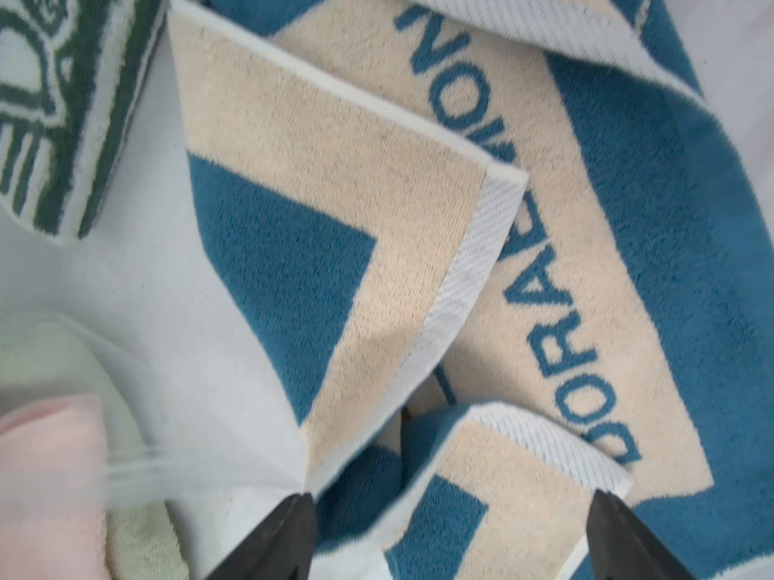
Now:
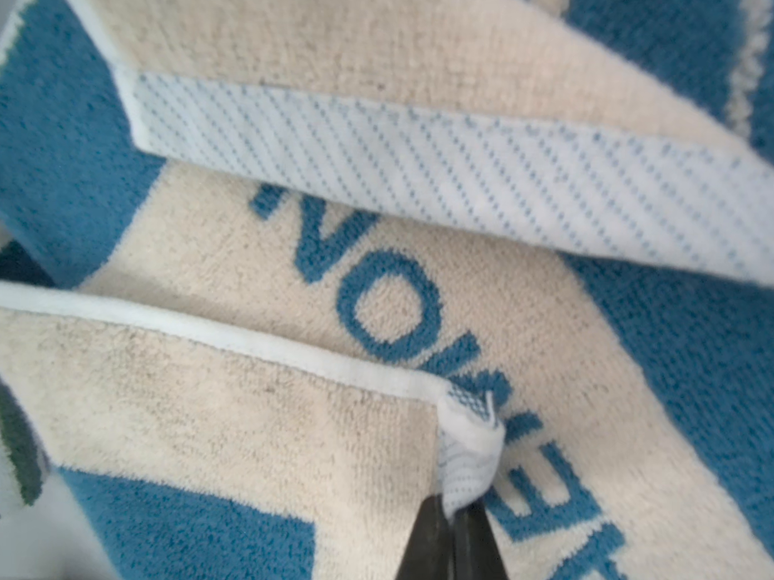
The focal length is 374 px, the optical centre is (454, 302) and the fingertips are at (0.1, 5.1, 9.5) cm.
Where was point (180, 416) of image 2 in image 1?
[308, 146]
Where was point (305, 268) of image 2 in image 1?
[416, 64]
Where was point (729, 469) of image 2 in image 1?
[611, 208]
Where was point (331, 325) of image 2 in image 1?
[423, 101]
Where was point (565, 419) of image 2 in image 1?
[539, 175]
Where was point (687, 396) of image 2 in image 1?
[598, 165]
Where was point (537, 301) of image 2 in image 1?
[539, 104]
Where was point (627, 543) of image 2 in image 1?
[556, 257]
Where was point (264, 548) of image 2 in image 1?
[334, 253]
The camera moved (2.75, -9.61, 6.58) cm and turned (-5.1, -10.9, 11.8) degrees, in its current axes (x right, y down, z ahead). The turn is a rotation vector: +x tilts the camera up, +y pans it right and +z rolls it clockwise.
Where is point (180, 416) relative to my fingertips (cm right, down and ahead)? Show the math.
Match in image 1: (308, 146)
Lens distortion: small, but non-square pixels can throw off triangulation
Depth by eye: about 10.2 cm
Right of the camera: about -7.5 cm
Down from the camera: about 2.9 cm
Offset = (right, down, depth) - fingertips = (-7.5, 2.9, 10.2) - (0.1, 5.1, 9.5) = (-7.6, -2.2, 0.7) cm
Is that point where the fingertips would close? no
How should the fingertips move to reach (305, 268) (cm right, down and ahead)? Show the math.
Match in image 1: (416, 64)
Lens distortion: small, but non-square pixels can throw off triangulation
Depth by eye: about 8.6 cm
Right of the camera = (x - centre x) * depth / focal length = (305 - 454) * 8.6 / 374 = -3.4 cm
Down from the camera = (y - centre y) * depth / focal length = (268 - 302) * 8.6 / 374 = -0.8 cm
Offset = (right, down, depth) - fingertips = (-3.4, -0.8, 8.6) - (0.1, 5.1, 9.5) = (-3.5, -5.9, -0.9) cm
Is that point where the fingertips would close? no
